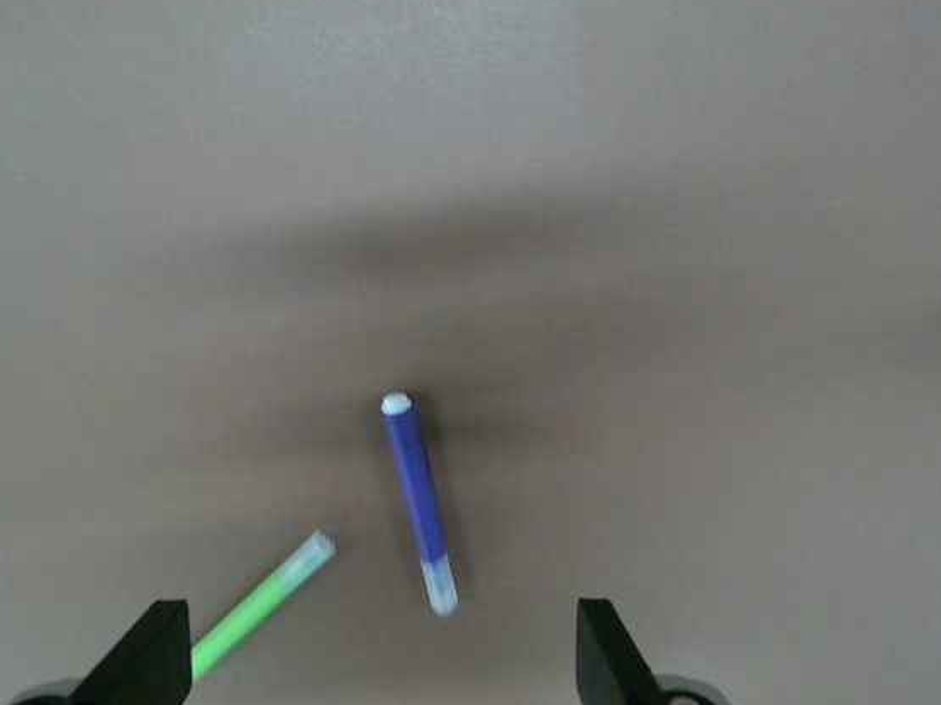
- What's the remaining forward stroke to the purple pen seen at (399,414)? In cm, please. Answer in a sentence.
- The remaining forward travel before the fingers are even with the purple pen seen at (399,414) is 16.6 cm.
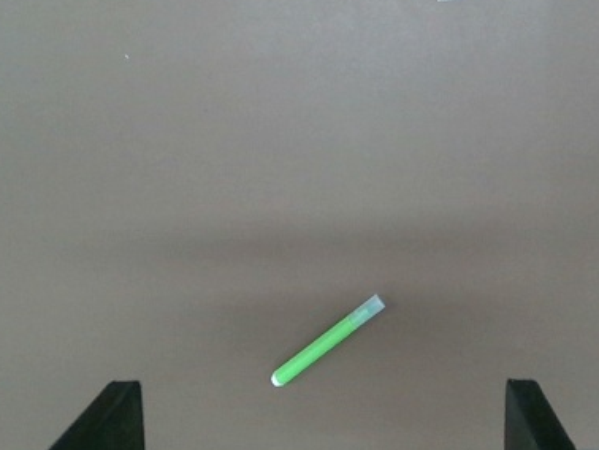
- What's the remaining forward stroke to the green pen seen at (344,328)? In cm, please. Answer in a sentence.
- The remaining forward travel before the fingers are even with the green pen seen at (344,328) is 41.2 cm.
